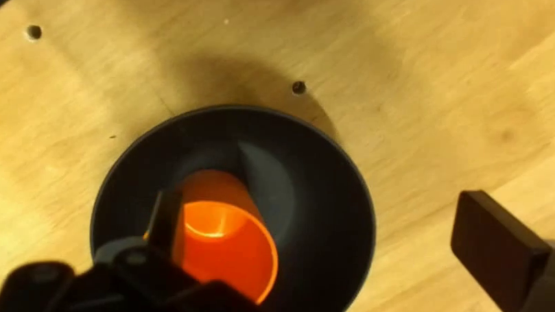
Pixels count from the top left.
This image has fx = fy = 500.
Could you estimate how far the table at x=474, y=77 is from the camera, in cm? The camera is 35.9 centimeters from the table at x=474, y=77.
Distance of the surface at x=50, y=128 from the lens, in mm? Its depth is about 336 millimeters.
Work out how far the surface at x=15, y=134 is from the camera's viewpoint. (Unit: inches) It's 13.1 inches away.
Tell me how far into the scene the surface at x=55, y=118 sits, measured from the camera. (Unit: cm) Somewhere near 33.4 centimeters.
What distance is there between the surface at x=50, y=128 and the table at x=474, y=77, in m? It's about 0.294 meters.
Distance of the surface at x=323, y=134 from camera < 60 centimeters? yes
